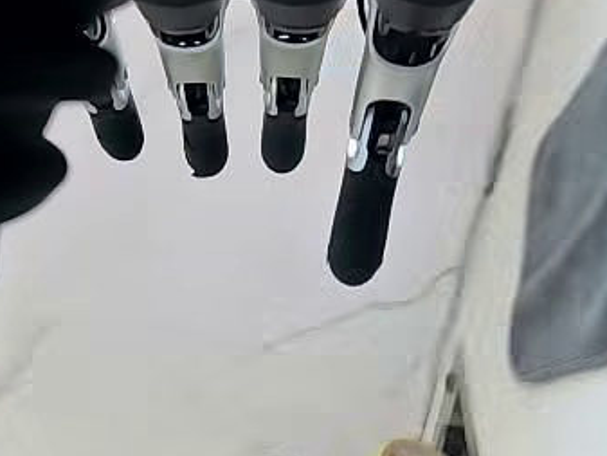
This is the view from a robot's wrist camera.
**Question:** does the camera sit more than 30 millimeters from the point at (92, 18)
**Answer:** yes

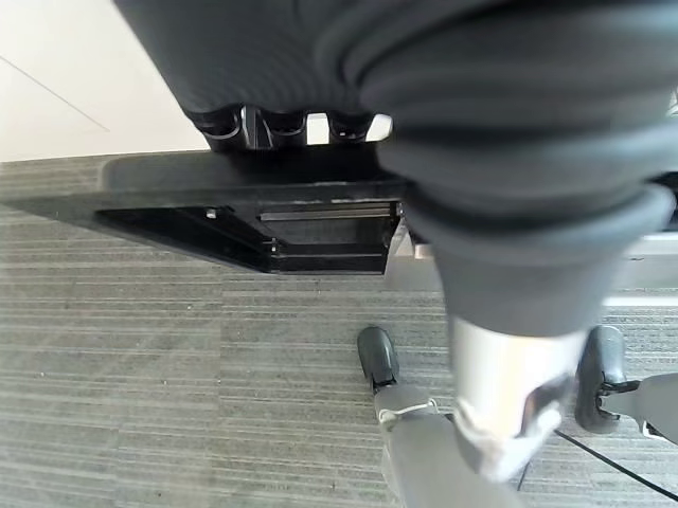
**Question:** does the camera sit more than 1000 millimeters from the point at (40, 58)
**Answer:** no

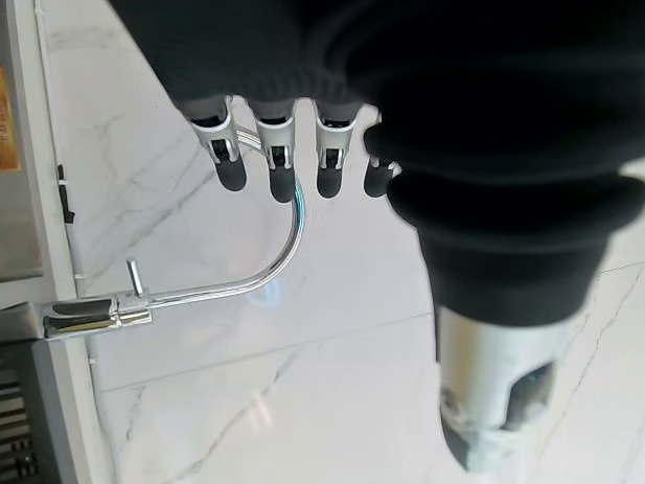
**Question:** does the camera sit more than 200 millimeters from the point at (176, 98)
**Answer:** no

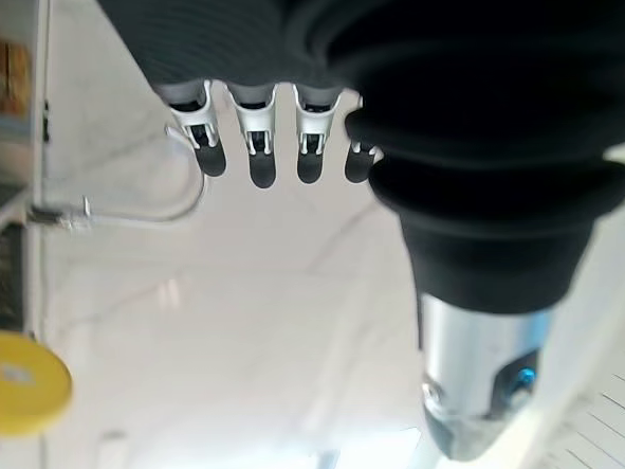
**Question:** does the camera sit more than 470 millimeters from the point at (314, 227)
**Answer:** yes

